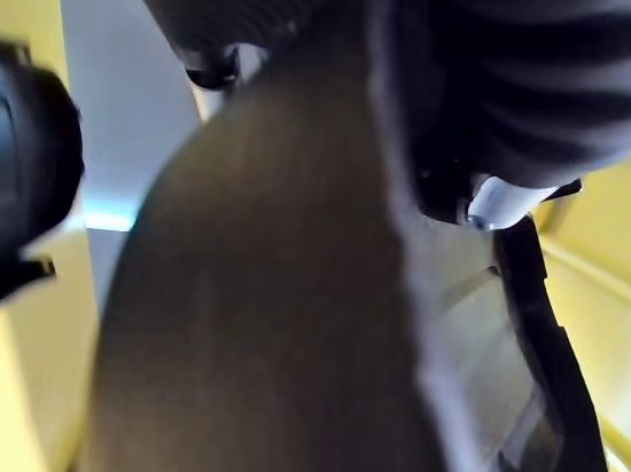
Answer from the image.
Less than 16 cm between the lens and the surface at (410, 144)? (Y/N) Y.
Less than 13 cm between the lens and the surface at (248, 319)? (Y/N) Y.
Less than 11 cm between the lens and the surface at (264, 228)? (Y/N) Y.
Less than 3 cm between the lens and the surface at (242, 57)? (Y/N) N.
